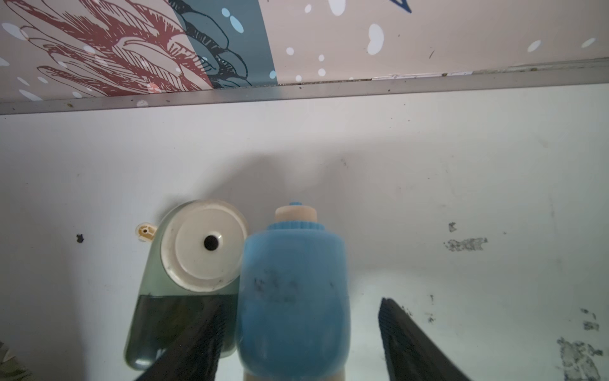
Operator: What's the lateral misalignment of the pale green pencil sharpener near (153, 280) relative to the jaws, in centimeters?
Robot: Best guess: 8 centimeters to the left.
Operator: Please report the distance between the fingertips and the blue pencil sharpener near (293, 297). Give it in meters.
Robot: Distance is 0.01 meters.
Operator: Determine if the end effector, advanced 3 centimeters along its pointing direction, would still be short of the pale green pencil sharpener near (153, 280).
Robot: no
